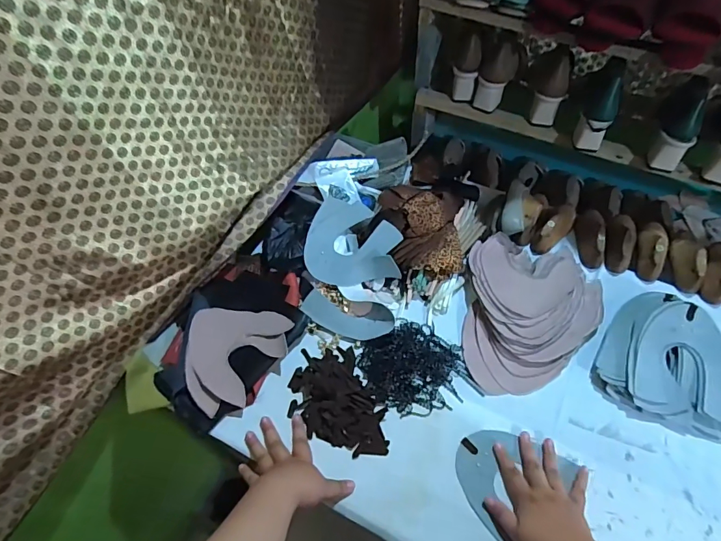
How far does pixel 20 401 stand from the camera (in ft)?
2.003

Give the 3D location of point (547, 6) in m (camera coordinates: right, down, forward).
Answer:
(0.301, -0.424, 0.681)

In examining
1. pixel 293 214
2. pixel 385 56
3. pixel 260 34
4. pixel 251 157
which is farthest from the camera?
pixel 385 56

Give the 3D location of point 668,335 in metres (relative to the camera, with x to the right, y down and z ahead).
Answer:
(0.483, 0.101, 0.664)

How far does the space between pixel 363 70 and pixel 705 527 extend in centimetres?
103.8

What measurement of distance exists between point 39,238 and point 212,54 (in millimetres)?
358

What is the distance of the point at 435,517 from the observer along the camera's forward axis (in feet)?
1.949

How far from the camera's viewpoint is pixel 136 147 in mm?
606

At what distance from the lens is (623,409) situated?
0.644 metres

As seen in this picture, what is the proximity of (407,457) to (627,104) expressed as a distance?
99.0cm

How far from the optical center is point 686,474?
0.599 metres

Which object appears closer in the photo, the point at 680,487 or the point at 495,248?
the point at 680,487

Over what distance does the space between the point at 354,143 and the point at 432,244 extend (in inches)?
13.17

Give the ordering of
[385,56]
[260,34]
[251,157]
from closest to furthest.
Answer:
[260,34]
[251,157]
[385,56]

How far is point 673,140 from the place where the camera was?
73.7cm

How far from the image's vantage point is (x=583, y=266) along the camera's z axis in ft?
2.641

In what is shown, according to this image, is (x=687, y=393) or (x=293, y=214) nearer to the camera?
(x=687, y=393)

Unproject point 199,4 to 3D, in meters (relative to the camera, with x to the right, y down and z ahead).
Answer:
(-0.222, -0.368, 0.587)

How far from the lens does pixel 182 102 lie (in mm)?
643

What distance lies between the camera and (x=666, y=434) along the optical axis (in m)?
0.629

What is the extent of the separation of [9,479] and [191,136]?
23.26 inches

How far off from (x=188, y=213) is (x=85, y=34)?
0.285 metres
